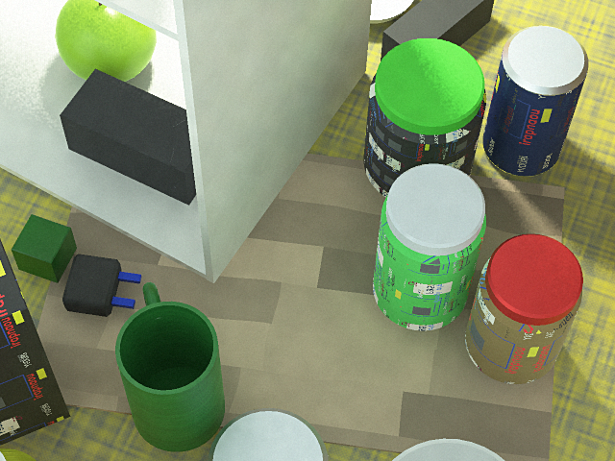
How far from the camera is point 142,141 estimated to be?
39.55 inches

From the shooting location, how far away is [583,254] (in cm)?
102.7

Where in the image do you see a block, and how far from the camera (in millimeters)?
(44, 248), 982 millimeters

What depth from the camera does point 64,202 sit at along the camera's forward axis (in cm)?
104.2

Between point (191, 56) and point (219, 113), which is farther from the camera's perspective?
point (219, 113)

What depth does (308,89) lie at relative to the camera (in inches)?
39.11

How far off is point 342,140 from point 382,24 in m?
0.13

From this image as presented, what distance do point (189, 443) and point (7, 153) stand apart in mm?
300

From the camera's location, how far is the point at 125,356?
88.6 centimetres

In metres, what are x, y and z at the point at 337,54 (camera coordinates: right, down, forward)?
(0.024, -0.139, 1.017)

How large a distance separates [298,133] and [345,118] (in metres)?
0.08

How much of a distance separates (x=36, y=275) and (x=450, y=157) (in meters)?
0.33

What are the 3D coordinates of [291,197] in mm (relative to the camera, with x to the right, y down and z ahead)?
(-13, -27, 1047)

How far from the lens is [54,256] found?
0.98 metres

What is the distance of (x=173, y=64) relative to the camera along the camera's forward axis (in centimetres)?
110.5

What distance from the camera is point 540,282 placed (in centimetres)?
88.2

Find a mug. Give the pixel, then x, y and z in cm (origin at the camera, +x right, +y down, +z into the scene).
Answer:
(171,362), at (-10.1, 9.8, 95.8)
